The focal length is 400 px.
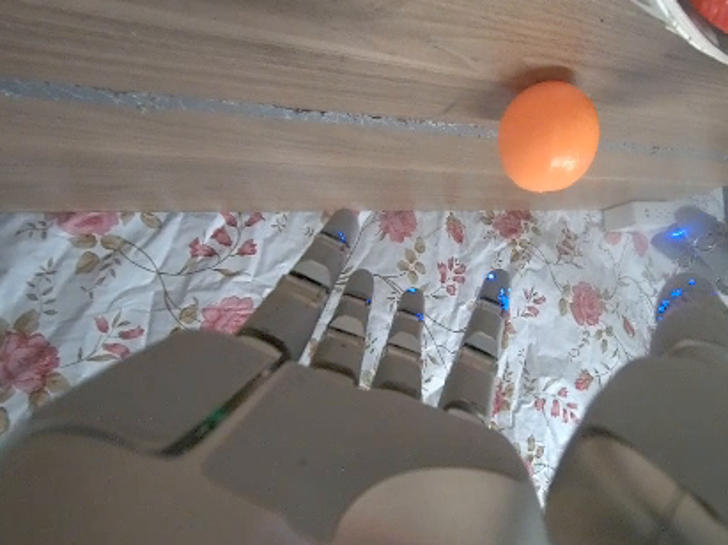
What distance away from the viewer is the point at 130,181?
41.8 centimetres

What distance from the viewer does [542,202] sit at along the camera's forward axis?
0.639m

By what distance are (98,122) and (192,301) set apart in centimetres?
24.5

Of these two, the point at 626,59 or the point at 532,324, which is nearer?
the point at 626,59

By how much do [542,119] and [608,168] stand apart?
30.4 cm

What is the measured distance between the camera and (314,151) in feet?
1.228

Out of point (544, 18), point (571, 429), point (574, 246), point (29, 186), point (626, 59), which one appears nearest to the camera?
point (544, 18)

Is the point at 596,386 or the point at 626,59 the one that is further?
the point at 596,386

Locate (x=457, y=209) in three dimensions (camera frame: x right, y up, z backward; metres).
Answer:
(0.154, 0.093, -0.624)

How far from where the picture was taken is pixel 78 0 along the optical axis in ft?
0.674

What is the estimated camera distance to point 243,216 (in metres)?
0.548

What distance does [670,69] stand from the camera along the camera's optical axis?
272 mm

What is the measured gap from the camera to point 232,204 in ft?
1.689

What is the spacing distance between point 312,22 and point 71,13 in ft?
0.341

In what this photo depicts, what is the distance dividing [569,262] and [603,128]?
35.4cm

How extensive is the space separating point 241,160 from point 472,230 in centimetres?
37.7

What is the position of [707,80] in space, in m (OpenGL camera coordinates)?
(0.282, 0.148, -0.289)

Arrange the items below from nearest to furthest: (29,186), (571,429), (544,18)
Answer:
(544,18), (29,186), (571,429)

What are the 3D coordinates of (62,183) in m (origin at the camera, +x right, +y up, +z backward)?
(-0.258, 0.071, -0.412)

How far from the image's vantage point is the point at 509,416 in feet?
1.907

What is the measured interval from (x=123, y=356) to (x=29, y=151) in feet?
0.738

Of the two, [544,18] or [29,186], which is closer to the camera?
[544,18]

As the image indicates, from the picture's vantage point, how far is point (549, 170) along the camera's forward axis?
0.271m
